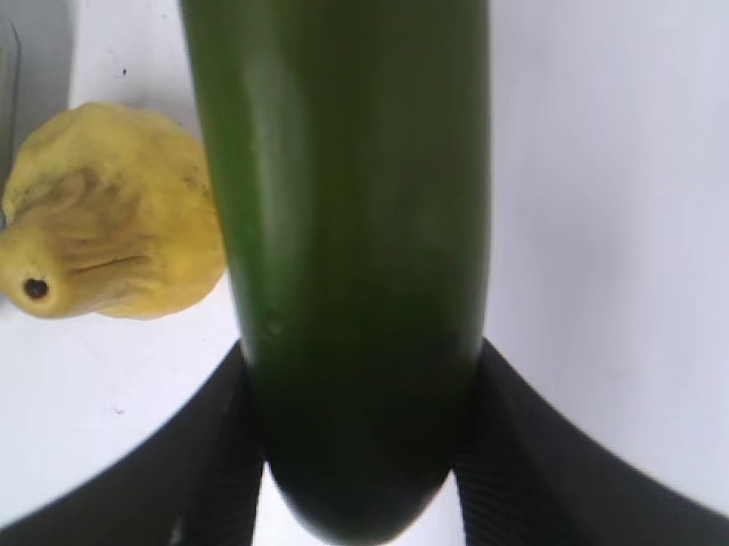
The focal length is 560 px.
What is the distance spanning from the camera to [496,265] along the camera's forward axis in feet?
0.72

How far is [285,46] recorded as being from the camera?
70mm

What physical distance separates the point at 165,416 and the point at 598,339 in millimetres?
174

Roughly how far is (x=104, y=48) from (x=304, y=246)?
18.4 centimetres

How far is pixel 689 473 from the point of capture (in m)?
0.22

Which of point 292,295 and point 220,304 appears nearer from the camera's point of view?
point 292,295

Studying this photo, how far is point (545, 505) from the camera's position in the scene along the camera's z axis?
2.50 inches

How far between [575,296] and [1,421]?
0.23 metres

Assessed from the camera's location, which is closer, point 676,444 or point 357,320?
point 357,320

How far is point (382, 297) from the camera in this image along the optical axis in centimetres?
8.3

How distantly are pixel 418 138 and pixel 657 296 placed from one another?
178mm

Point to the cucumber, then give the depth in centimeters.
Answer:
(343, 228), 7.8 centimeters

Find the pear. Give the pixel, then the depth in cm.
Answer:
[115,217], 15.4 cm

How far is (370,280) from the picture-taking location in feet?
0.27

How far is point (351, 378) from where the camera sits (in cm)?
8.8

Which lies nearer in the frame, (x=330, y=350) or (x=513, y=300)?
(x=330, y=350)

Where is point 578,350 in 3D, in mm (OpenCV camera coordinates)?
(82, 38, 218)

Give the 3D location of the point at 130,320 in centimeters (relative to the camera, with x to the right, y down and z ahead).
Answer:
(-9.4, 2.7, 22.4)

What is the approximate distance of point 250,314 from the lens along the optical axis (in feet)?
0.30
